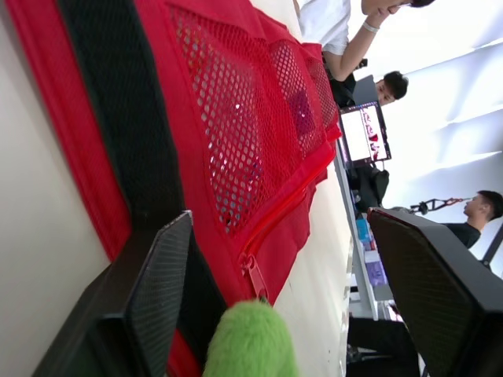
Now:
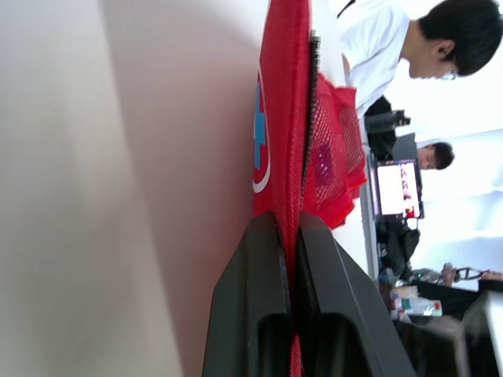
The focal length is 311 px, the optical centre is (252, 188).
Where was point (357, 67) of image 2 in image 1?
[307, 7]
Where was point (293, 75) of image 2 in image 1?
moved
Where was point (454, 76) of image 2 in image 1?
[407, 6]
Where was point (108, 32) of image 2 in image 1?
out of view
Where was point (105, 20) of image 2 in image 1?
out of view
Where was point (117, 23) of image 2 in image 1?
out of view
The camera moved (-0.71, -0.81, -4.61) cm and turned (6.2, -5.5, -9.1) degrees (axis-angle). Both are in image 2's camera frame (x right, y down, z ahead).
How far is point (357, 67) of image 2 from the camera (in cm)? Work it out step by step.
Same point in image 1: (307, 7)
Lens distortion: small
With the camera's turn undone = (307, 7) rotated by (-6.2, 5.5, 9.1) degrees = (359, 58)
Disparity in y = 58 - 67 = -9 px, too small to triangulate
Depth by eye: about 94.3 cm
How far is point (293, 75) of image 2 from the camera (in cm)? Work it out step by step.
Same point in image 1: it moved, so can't triangulate
Depth by eye: about 6.7 cm
